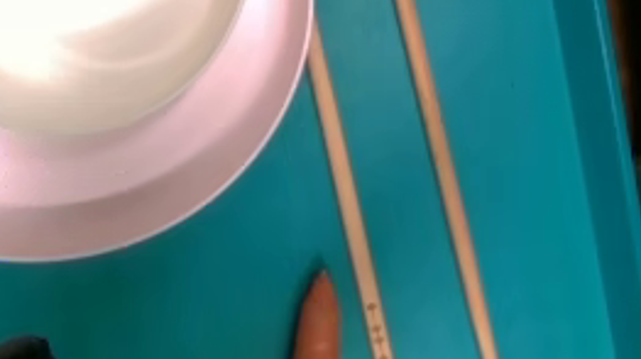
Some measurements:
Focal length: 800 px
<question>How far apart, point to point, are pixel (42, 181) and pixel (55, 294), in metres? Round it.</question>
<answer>0.04 metres.</answer>
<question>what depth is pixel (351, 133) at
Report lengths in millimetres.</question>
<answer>311 millimetres.</answer>
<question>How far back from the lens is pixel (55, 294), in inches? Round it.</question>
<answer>12 inches.</answer>
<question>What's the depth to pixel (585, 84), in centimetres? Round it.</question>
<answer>31 centimetres.</answer>
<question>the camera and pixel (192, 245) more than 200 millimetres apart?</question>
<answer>Yes.</answer>
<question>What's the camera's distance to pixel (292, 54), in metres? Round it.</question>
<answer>0.29 metres.</answer>
